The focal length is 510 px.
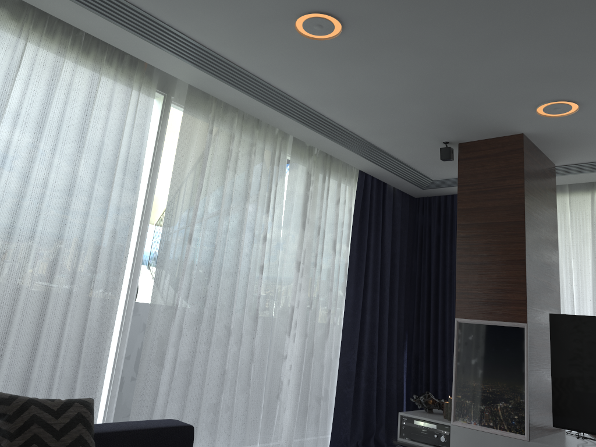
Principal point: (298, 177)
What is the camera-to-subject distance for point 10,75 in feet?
8.92

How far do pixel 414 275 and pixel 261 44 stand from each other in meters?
3.54

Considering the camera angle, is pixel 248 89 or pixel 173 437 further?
pixel 248 89

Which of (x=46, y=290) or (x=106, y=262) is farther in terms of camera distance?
(x=106, y=262)

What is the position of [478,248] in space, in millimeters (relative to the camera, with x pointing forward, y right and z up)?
(3739, 1310, -518)

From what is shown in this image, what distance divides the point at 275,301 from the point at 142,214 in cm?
129

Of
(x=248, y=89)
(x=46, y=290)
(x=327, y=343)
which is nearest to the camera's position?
(x=46, y=290)

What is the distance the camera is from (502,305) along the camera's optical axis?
139 inches

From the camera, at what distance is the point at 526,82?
9.99 ft

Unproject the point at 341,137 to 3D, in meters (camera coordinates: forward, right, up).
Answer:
(4.19, 0.36, 0.33)

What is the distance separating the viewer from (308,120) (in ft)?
12.9

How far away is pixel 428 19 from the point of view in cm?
254

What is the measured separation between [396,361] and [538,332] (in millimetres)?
1898

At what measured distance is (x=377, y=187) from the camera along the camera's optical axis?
17.4 feet

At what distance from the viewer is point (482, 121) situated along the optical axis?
11.9ft

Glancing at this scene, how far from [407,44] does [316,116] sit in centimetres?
118

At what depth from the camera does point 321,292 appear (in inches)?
177

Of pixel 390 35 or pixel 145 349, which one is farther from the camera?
pixel 145 349

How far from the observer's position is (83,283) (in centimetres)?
295

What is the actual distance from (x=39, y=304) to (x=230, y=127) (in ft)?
5.71

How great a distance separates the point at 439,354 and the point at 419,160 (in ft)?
6.57

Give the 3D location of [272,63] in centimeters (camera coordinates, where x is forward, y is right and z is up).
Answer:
(313, -15, 70)

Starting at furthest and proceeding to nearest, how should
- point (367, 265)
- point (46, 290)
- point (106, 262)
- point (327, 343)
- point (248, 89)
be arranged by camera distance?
point (367, 265) → point (327, 343) → point (248, 89) → point (106, 262) → point (46, 290)
